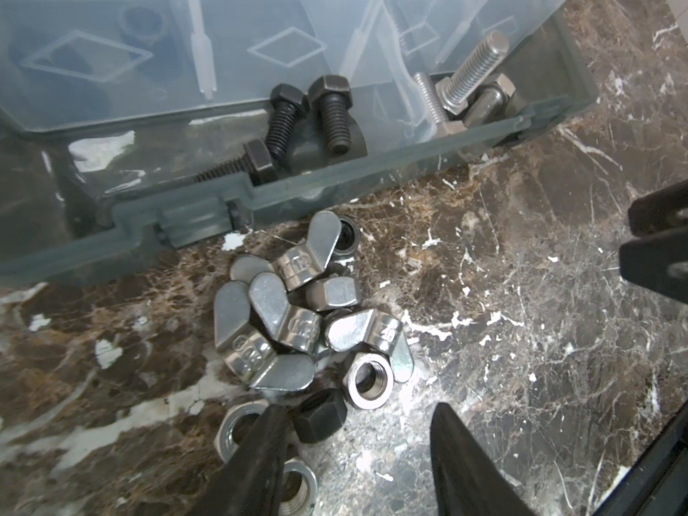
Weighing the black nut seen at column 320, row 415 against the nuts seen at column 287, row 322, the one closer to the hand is the black nut.
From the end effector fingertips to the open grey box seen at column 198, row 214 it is 81 mm.
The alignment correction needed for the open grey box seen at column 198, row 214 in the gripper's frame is 50 mm to the left and 57 mm up.
